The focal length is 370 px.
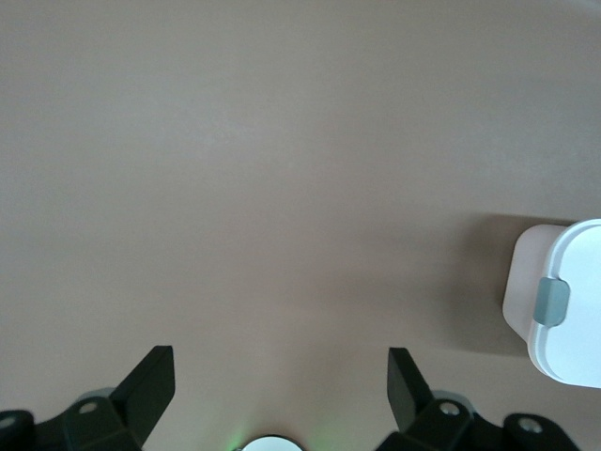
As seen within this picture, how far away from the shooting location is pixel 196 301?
67.4cm

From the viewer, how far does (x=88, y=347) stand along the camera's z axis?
0.694 meters

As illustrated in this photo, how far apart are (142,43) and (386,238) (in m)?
0.535

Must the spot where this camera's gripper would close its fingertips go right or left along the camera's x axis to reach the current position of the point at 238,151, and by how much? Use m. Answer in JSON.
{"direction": "left", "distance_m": 0.101}

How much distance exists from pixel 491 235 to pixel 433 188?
135mm

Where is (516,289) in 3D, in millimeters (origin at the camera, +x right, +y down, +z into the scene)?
(354, 100, 599)

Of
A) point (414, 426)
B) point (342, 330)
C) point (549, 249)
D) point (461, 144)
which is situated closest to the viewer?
point (414, 426)

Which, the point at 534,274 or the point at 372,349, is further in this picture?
the point at 372,349

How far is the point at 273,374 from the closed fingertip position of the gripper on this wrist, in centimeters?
57.0

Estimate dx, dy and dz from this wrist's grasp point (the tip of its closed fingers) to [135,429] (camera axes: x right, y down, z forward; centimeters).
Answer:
(-4.6, 0.5, -4.3)

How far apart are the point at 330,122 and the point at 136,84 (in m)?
0.338

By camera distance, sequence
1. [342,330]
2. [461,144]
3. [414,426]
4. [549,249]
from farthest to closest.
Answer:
[342,330] → [461,144] → [549,249] → [414,426]

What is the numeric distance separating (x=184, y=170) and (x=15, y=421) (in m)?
0.578

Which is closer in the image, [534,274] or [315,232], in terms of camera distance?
[534,274]

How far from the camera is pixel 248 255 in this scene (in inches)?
25.90

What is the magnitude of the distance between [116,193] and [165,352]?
22.90 inches

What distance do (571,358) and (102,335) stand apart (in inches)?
30.84

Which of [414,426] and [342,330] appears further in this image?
[342,330]

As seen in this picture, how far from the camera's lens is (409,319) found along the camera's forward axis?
0.667 metres

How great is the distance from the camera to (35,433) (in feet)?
0.331

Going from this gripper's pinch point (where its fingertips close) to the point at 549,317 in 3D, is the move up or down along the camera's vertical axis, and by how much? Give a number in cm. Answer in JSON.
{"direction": "down", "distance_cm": 5.8}

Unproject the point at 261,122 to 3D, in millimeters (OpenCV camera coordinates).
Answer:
(-72, -183, 623)

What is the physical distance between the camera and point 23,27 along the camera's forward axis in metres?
0.612

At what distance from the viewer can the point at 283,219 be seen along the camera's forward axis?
0.646 meters

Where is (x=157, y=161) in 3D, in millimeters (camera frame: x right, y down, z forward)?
(-257, -120, 638)

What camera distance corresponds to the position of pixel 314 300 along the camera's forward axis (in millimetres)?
667

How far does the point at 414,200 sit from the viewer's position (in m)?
0.635
